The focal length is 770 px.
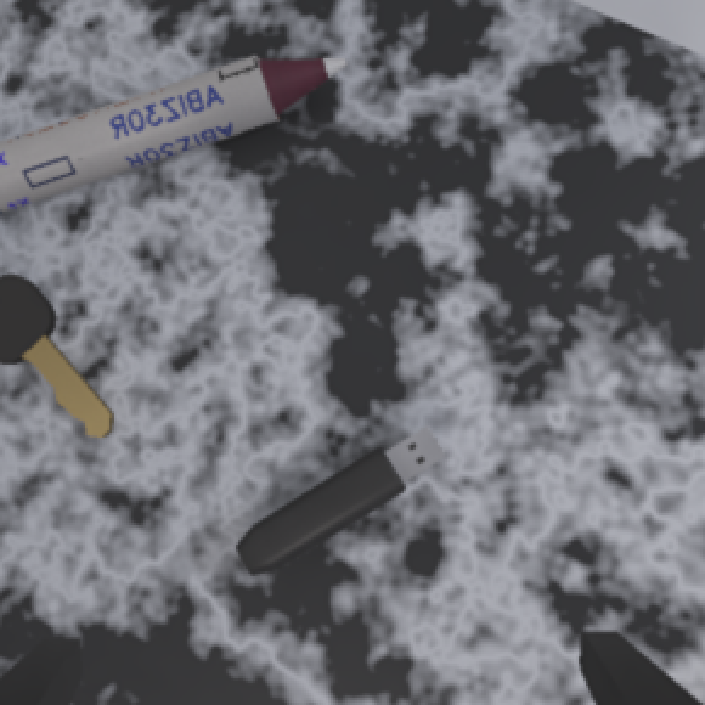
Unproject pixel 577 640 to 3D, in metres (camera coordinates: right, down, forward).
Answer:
(0.051, 0.065, 0.179)

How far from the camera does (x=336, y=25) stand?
0.200 metres

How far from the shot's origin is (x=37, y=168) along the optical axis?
0.608ft

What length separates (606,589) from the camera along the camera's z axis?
0.180m

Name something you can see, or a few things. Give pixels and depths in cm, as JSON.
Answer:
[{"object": "plug", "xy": [336, 504], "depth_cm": 17.3}, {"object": "marker", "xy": [127, 134], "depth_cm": 18.4}, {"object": "key", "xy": [32, 341], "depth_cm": 19.3}]

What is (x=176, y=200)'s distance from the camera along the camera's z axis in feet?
0.649

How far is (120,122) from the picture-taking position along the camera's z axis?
184mm

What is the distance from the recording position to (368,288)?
19.2 cm

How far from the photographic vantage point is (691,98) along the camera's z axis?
0.191m

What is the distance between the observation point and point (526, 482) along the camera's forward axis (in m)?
0.184
